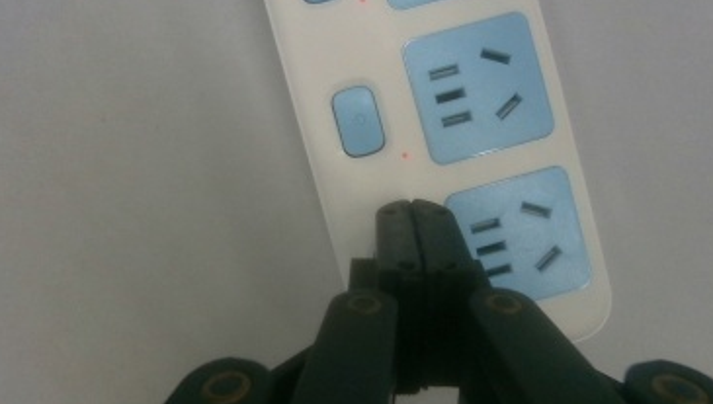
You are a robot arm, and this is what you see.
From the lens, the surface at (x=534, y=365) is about 56 mm away.
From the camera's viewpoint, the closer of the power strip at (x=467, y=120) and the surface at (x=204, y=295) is the power strip at (x=467, y=120).
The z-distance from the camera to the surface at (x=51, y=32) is 143 mm.
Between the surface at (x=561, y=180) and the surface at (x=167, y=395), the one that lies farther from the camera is the surface at (x=167, y=395).
